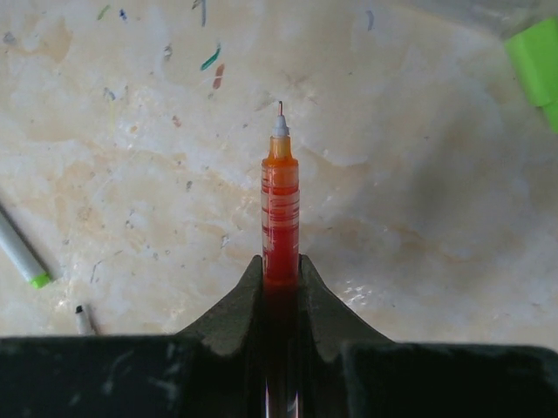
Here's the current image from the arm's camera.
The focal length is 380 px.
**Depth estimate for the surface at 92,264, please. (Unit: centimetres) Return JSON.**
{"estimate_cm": 20.3}

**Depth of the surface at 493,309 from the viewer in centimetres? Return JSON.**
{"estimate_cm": 14.5}

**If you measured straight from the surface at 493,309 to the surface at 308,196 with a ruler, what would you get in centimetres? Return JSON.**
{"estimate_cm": 8.7}

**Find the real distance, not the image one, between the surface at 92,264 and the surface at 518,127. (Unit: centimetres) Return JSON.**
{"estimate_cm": 20.5}

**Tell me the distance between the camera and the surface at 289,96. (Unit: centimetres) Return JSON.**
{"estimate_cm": 14.9}

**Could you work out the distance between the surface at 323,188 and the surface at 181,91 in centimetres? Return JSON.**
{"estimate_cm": 7.3}

